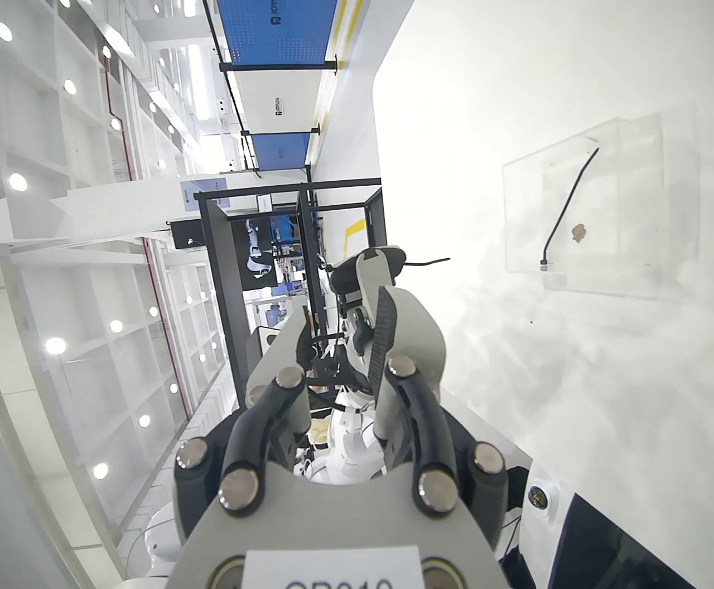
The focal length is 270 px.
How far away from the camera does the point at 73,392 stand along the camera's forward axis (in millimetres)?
2585

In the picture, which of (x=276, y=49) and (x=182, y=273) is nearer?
(x=276, y=49)

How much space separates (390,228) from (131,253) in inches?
179.60

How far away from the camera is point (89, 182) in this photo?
3.046 meters

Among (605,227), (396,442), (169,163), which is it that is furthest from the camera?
(169,163)

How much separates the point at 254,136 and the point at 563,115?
16.054ft

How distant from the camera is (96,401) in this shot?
9.308ft

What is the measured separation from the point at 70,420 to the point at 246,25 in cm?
400.1

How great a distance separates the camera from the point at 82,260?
289.6cm

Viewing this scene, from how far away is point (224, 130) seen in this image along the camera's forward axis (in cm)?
469.5

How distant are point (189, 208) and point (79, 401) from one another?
2627 mm

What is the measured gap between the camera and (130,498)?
2.959 meters

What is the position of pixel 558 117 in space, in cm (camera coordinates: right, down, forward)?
(17.4, -15.2, 20.9)

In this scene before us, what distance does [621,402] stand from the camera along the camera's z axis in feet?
0.645

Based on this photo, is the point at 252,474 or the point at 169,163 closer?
the point at 252,474

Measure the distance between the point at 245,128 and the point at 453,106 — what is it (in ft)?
15.265

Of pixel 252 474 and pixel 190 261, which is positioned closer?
pixel 252 474

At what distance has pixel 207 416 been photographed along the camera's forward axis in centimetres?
417.7

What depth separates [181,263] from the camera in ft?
14.495

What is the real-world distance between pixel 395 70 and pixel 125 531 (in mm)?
4482

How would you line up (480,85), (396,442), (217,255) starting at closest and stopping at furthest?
(396,442) → (480,85) → (217,255)

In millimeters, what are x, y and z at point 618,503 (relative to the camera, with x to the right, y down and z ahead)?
(221, 170, 202)

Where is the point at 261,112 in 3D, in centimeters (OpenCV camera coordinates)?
(-127.3, -255.6, 357.4)
